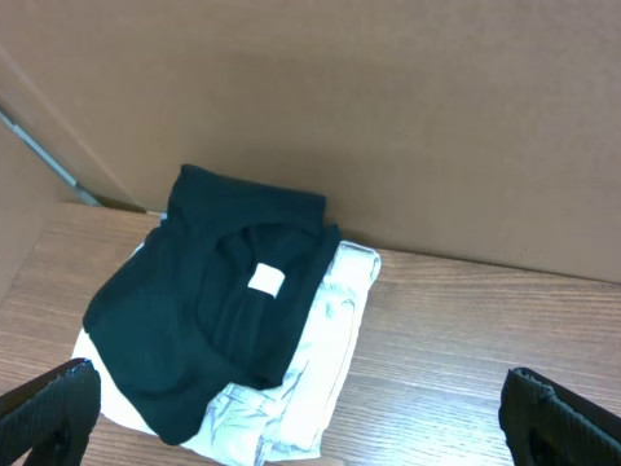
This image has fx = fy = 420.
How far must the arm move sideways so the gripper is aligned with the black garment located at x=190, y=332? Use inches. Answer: left 3.9 in
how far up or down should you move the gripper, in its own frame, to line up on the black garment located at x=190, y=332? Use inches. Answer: down 6.7 in
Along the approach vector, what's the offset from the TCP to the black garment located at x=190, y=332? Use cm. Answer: about 22.7 cm
